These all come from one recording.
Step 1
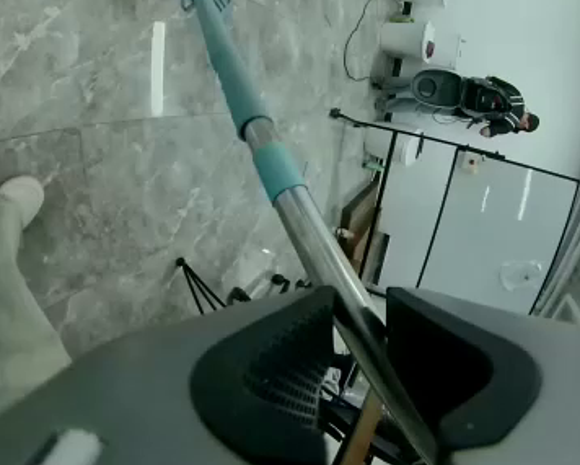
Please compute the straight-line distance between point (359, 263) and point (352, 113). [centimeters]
~147 cm
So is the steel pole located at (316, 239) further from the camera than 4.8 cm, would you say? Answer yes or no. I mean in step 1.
yes
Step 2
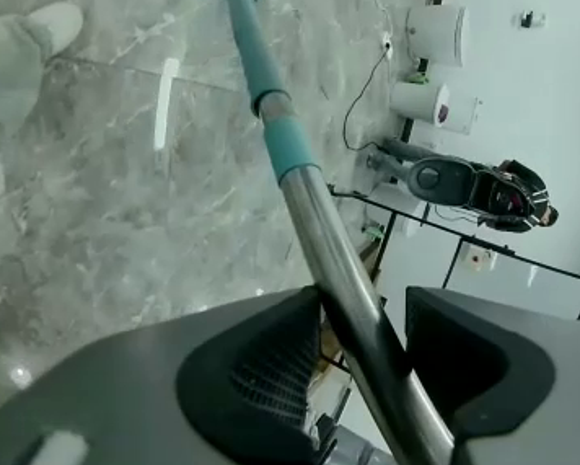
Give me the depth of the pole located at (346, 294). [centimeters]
~10 cm
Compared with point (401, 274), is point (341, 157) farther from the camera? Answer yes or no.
no
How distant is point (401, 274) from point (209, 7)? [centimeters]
~304 cm
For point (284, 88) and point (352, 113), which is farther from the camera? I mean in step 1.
point (352, 113)
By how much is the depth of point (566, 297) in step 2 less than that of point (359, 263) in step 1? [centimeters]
155 cm
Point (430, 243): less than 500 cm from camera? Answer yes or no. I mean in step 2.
yes
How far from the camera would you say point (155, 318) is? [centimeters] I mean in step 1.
~90 cm
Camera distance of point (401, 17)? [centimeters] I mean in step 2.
~126 cm
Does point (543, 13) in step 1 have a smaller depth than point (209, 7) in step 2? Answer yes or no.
no
